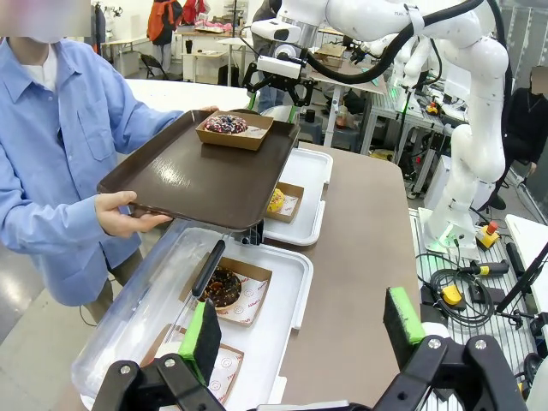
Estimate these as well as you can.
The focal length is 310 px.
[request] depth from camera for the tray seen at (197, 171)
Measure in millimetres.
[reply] Maybe 558 mm.
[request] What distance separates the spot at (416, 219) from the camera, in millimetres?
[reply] It's roughly 1102 mm from the lens.
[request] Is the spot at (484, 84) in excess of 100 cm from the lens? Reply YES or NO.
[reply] NO
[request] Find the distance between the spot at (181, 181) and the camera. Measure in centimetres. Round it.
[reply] Somewhere near 53 cm.
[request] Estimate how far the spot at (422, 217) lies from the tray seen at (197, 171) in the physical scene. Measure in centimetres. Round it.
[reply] ~90 cm
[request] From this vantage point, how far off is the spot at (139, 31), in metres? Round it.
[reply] 3.55 m from the camera.
